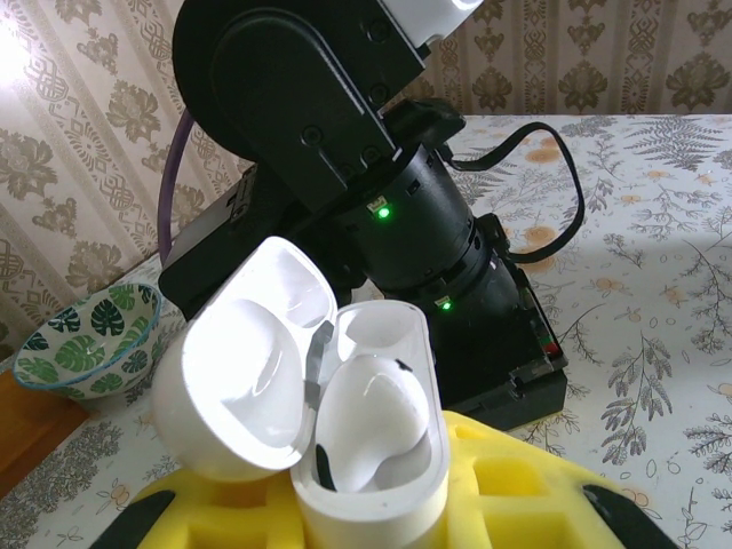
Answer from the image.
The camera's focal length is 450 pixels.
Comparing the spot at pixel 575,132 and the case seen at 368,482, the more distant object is the spot at pixel 575,132.
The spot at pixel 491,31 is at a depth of 68 centimeters.
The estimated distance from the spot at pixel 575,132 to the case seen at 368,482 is 64 centimeters.
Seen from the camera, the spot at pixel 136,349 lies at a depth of 35 centimeters.
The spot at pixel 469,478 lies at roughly 6 centimeters from the camera.
